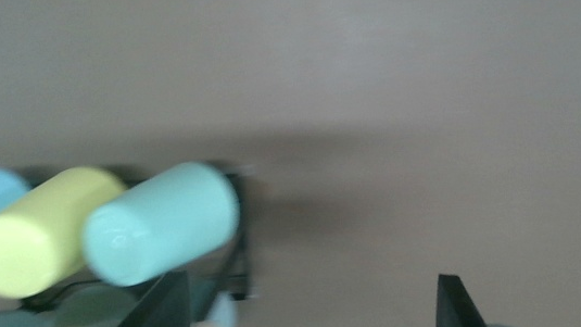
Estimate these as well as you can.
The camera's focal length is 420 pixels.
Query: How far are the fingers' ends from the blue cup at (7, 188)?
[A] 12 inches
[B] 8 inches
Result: [A]
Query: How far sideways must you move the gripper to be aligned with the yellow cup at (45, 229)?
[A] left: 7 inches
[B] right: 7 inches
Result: [A]
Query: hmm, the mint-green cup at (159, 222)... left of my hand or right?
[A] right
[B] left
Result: [B]
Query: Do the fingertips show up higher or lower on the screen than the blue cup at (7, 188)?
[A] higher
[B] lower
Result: [B]
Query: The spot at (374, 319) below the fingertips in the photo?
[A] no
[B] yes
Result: [B]
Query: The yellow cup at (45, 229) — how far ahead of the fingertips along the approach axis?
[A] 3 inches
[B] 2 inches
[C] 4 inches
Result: [C]
